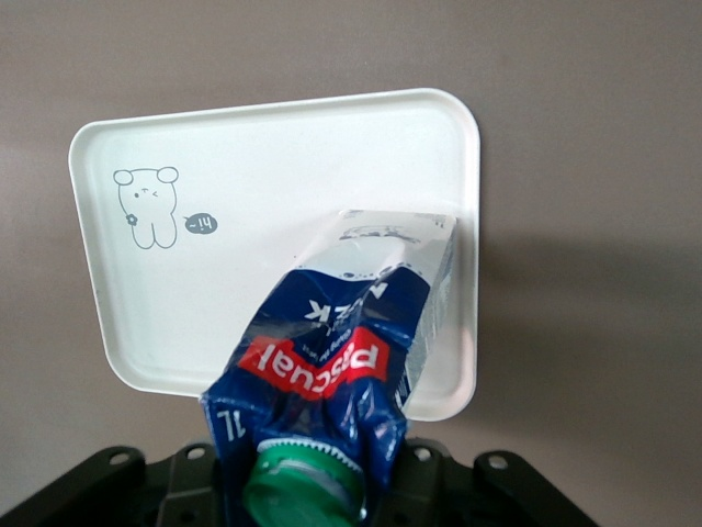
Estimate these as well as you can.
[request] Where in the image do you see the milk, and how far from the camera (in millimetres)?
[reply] (349, 343), 129mm
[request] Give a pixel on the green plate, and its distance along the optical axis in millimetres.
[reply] The camera can't see the green plate from here.
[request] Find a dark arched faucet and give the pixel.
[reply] I can't see the dark arched faucet here.
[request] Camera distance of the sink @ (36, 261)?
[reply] I can't tell, because I don't see any sink.
